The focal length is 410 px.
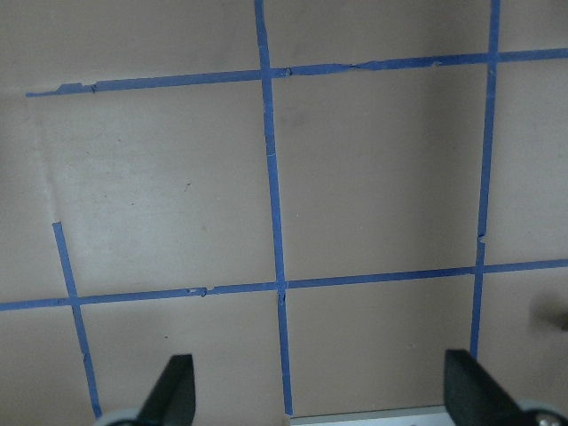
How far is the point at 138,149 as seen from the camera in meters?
0.443

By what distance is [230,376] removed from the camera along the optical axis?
529 millimetres

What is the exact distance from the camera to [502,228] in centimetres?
48.5

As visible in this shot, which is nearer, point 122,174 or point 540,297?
point 122,174

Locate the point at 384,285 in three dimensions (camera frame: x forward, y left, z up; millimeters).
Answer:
(501, -121, -86)

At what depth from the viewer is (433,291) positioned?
0.505 metres

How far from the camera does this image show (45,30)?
407 mm

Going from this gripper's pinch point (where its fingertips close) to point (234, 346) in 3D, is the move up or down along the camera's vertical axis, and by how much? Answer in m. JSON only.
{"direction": "down", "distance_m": 0.108}

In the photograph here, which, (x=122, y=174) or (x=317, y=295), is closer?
(x=122, y=174)

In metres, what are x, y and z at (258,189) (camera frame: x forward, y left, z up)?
(0.461, 0.030, 0.028)

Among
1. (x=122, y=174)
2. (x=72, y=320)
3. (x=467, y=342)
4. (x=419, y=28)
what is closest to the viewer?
(x=419, y=28)

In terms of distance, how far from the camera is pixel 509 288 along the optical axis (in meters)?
0.508

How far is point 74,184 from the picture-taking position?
17.76 inches

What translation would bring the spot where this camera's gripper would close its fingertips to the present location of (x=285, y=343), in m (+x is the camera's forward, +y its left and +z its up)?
(0.358, 0.012, -0.104)

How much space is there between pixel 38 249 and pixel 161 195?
15.8 centimetres

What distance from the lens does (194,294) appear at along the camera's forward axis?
0.493m

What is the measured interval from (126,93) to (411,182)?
0.321 meters

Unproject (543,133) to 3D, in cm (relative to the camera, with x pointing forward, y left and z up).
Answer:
(45.3, -28.5, 8.9)

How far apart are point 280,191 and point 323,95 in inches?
4.45

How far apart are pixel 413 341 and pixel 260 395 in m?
0.210

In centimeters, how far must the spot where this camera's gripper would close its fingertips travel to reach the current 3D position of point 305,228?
31.8

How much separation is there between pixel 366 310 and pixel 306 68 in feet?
0.959

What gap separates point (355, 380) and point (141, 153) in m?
0.387

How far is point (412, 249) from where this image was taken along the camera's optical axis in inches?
19.23

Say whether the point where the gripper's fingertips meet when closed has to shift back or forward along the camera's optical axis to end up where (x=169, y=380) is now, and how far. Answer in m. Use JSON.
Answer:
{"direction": "back", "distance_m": 0.034}

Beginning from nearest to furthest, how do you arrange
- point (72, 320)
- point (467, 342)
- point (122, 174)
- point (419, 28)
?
1. point (419, 28)
2. point (122, 174)
3. point (72, 320)
4. point (467, 342)

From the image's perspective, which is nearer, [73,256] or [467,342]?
[73,256]
